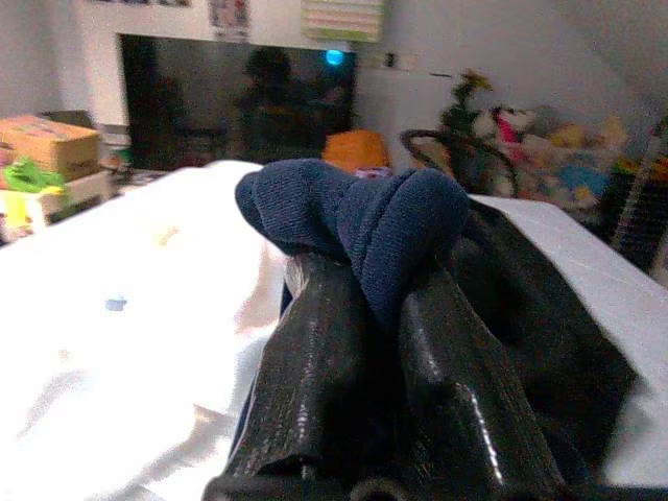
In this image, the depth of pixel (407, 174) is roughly 7.4 centimetres.
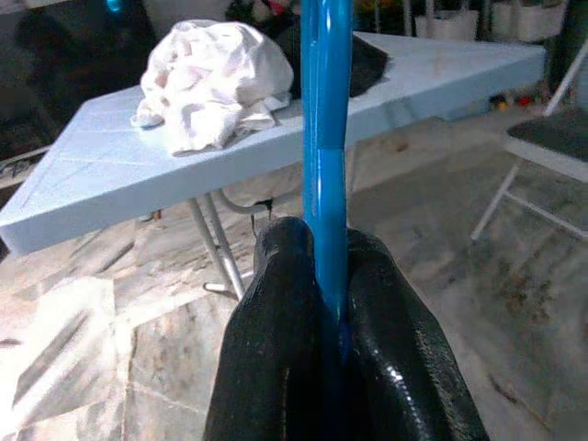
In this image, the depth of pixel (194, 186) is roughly 44.0 centimetres.
